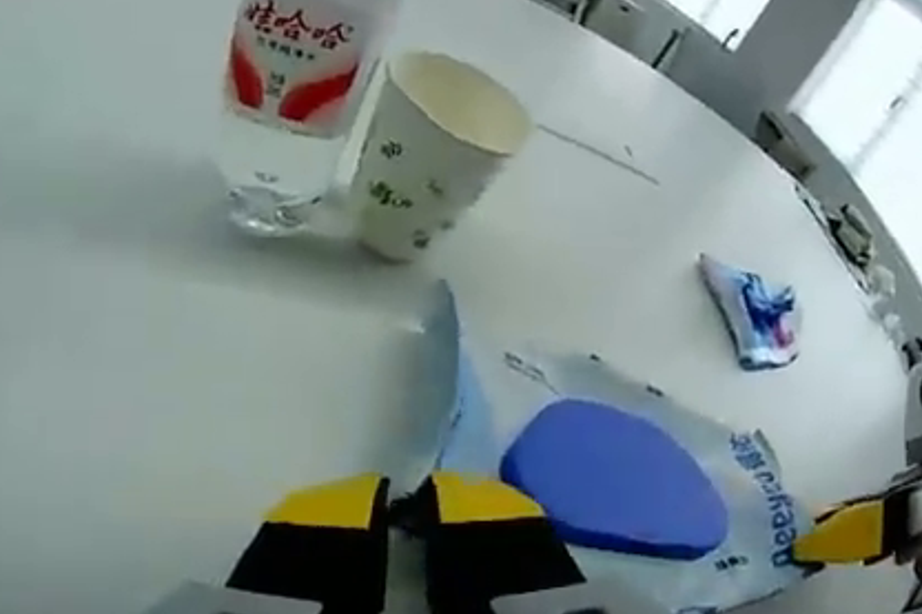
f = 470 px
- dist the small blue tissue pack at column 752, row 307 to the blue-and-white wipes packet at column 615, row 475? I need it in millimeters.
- 264 millimetres.
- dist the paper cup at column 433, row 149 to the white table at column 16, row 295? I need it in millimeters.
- 172 millimetres.
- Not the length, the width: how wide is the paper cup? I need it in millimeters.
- 53 millimetres.
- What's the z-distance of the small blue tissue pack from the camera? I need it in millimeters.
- 307 millimetres.
